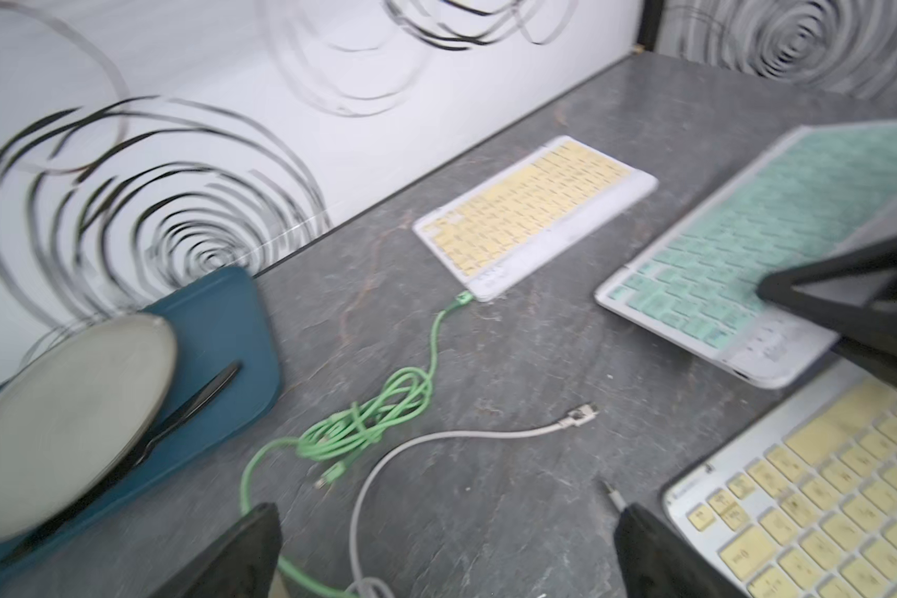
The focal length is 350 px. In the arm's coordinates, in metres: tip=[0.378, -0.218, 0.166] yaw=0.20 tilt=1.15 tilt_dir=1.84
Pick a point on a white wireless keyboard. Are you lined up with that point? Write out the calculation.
White wireless keyboard: at (754, 228)
Where the gripper would land if it went straight down: (491, 571)
Gap right in the picture ≈ 0.223 m
Gap up in the picture ≈ 0.198 m
Picture right, in the arm's axes = (cos(yaw), sin(yaw)) = (cos(0.20), sin(0.20)) = (0.980, 0.199)
Picture up, in the arm's axes = (-sin(yaw), cos(yaw)) = (-0.199, 0.980)
Move = gap right · picture right + gap up · picture up = 0.223 · (0.980, 0.199) + 0.198 · (-0.199, 0.980) = (0.179, 0.238) m
New position = tip + move = (0.378, -0.218) + (0.179, 0.238) = (0.557, 0.020) m
Length of the move = √(0.179² + 0.238²) = 0.298 m
Lined up (within 0.02 m)? 0.298 ≥ 0.02, so no
